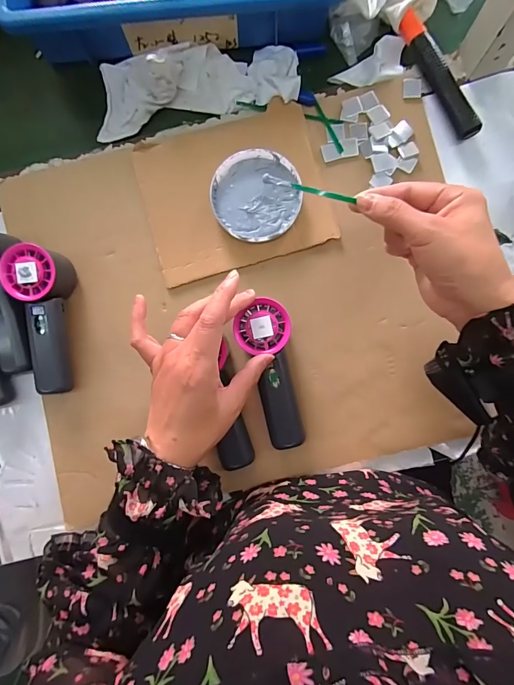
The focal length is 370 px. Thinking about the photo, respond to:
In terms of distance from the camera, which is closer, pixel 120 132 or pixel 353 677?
pixel 353 677

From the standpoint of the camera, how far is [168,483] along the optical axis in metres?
0.298

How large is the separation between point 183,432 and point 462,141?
0.444 m

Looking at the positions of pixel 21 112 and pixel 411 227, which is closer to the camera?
pixel 411 227

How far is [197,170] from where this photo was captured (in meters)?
0.422

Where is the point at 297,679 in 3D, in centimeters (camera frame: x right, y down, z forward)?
(1.7, 14.1, 15.2)

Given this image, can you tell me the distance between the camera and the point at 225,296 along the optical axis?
306mm

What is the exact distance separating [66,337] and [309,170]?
0.333m

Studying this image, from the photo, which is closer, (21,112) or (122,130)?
(122,130)

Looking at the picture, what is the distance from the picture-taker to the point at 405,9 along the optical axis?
16.31 inches

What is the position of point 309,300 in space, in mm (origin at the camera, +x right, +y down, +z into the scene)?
(58, -48, 409)

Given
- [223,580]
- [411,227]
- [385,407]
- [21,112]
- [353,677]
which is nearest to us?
[353,677]

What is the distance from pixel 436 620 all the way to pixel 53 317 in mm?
406

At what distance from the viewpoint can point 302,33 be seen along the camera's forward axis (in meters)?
0.427

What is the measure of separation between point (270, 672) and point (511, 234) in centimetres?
46.5

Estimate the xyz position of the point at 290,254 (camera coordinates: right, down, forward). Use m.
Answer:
(0.038, -0.100, 0.415)

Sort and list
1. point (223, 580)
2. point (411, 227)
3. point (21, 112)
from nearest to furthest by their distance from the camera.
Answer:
point (223, 580)
point (411, 227)
point (21, 112)

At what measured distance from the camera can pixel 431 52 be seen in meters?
0.410

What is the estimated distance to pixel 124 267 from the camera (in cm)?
42.4

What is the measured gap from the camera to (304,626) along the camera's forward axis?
180mm

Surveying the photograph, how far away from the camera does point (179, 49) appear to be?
43.7 centimetres

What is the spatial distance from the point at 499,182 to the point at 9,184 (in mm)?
572

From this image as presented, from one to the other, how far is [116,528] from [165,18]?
518mm
